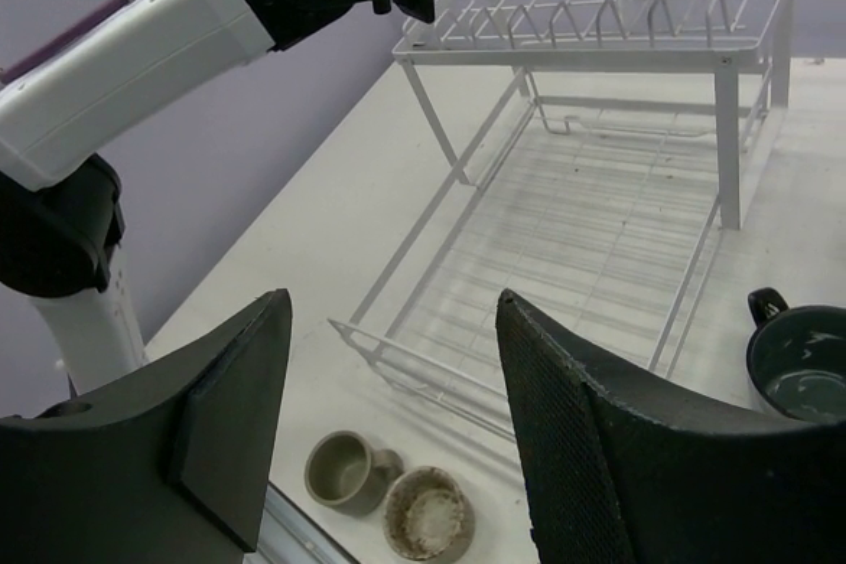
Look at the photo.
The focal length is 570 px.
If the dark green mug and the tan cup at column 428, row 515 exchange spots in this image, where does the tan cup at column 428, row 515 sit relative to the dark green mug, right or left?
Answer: right
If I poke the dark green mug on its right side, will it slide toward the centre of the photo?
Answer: yes
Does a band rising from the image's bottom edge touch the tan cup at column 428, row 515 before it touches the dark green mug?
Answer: yes
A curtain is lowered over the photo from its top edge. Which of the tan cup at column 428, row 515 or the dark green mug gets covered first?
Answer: the dark green mug
